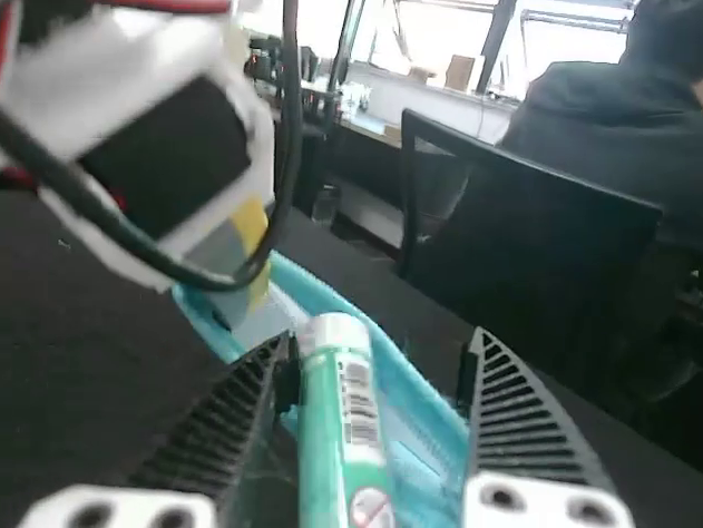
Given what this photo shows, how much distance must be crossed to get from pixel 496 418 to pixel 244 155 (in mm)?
74

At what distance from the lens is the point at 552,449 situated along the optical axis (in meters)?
0.087

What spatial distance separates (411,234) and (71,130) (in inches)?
31.78

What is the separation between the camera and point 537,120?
85.2 cm

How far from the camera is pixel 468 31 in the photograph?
104.89 inches

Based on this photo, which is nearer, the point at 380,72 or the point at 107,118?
the point at 107,118

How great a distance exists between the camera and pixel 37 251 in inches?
16.68

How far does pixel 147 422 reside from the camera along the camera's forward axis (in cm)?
28.7

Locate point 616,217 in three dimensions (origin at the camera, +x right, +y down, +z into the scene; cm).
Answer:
(32.2, -5.6, 62.0)

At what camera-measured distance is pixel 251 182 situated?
11.6cm

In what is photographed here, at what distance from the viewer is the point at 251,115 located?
4.21 inches

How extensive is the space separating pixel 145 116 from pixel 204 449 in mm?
62

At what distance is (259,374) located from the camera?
111 millimetres

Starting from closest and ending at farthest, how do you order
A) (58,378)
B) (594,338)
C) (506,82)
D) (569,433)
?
1. (569,433)
2. (58,378)
3. (594,338)
4. (506,82)

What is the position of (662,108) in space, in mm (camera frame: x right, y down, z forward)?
(455, -228, 745)

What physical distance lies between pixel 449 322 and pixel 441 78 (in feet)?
7.711

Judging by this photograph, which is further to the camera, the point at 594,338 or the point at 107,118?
the point at 594,338

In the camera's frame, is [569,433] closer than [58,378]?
Yes

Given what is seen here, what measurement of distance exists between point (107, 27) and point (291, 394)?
0.285 feet

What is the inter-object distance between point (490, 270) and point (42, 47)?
2.363ft

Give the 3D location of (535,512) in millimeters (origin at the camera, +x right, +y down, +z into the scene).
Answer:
(26, 36, 73)

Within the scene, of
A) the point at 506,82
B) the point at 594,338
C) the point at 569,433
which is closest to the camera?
the point at 569,433

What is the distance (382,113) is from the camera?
110.89 inches
